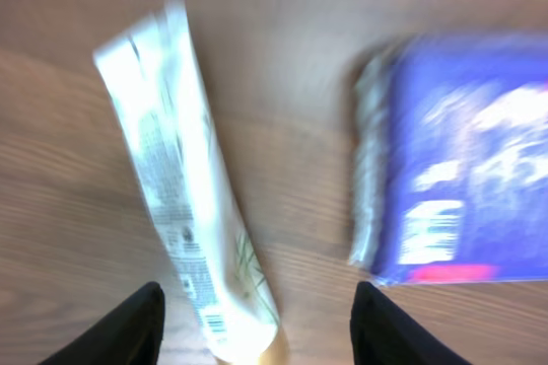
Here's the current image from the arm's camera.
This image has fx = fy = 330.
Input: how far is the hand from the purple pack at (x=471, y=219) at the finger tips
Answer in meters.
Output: Approximately 0.129 m.
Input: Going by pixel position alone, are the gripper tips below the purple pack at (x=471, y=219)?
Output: Yes.
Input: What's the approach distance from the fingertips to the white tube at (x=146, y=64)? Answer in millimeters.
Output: Approximately 109 mm.
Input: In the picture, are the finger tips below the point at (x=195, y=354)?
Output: No.
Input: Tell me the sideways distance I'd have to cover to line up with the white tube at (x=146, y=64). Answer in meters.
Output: Left 0.055 m.
